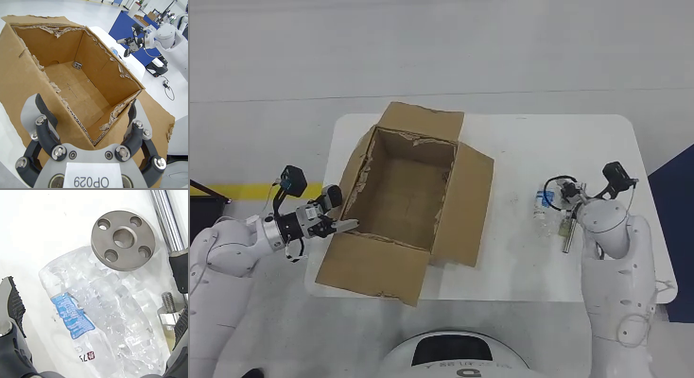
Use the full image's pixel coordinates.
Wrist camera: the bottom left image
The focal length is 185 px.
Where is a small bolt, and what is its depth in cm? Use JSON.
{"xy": [169, 310], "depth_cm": 16.0}
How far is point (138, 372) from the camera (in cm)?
20.1
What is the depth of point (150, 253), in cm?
15.6
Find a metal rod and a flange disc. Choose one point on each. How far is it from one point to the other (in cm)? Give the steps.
Metal rod: at (161, 203), depth ≈ 14.6 cm
Flange disc: at (122, 243), depth ≈ 15.8 cm
Offset across the image ≈ 4.4 cm
Depth offset = 15.8 - 14.6 = 1.2 cm
Total distance = √(offset across the image² + depth offset²) = √(4.4² + 1.2²) = 4.6 cm
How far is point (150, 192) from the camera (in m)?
0.149
